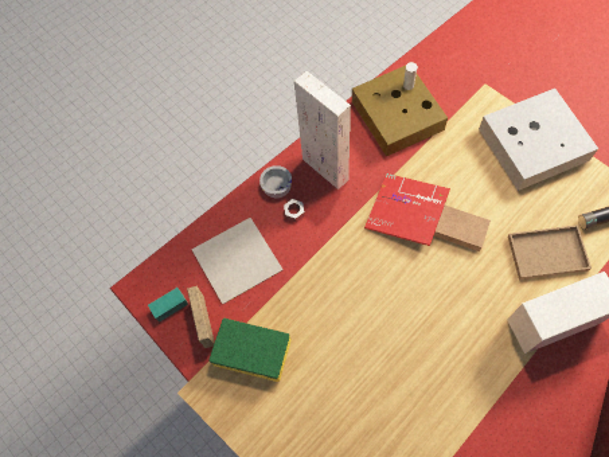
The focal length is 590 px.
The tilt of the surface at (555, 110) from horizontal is 0°.
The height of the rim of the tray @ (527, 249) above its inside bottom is 0.3 inches.
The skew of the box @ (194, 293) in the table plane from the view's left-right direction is 74°.
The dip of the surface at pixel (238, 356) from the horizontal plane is 0°.
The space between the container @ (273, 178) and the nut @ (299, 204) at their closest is 0.6 inches.
